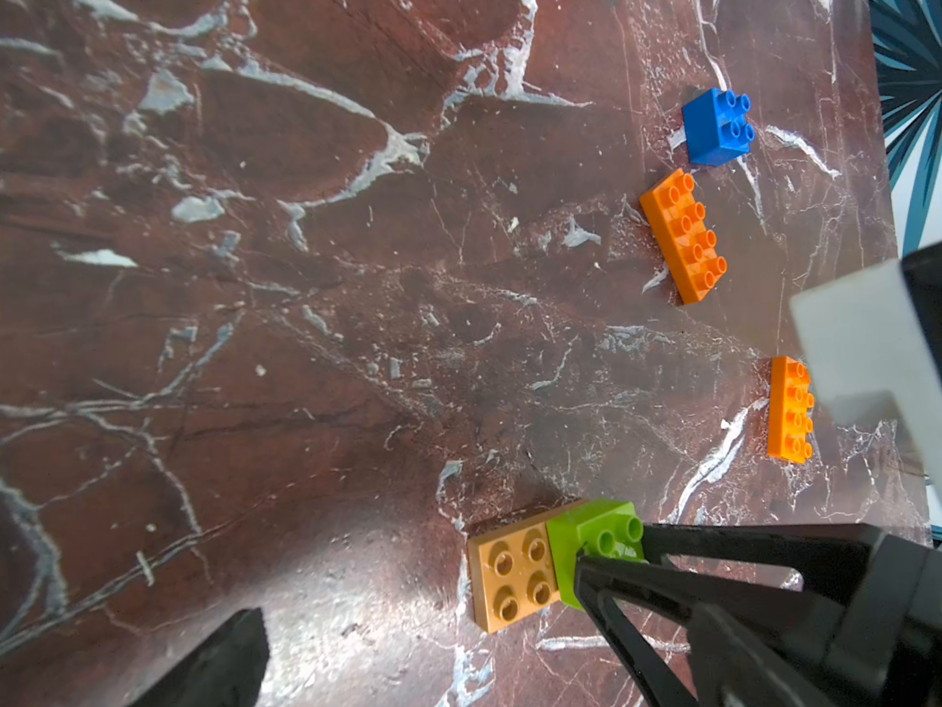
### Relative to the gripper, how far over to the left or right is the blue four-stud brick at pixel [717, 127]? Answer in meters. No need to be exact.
0.14 m right or so.

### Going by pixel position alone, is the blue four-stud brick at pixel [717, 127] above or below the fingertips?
In the camera image, the blue four-stud brick at pixel [717, 127] is above the fingertips.

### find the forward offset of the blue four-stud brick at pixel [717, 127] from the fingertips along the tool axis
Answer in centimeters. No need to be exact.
Around 22 cm to go.

